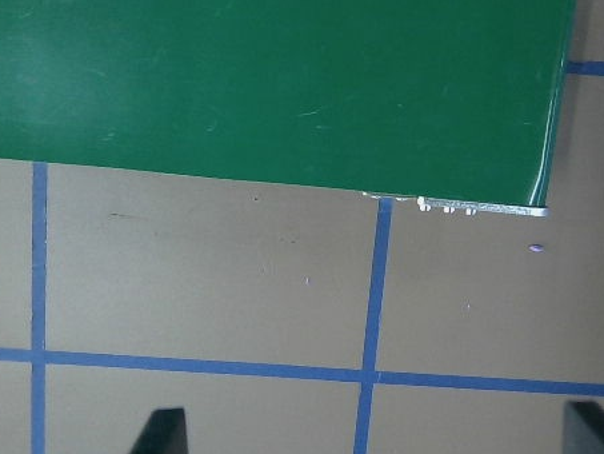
closest to cam between the spot at (324, 366) and the spot at (76, 91)?
the spot at (76, 91)
How far does the spot at (76, 55) sit from the spot at (324, 366)?
~277 mm
How far away from the viewer does the spot at (347, 257) sit?
~453 mm
Looking at this photo, what's the depth of the spot at (395, 110)?
~360 mm
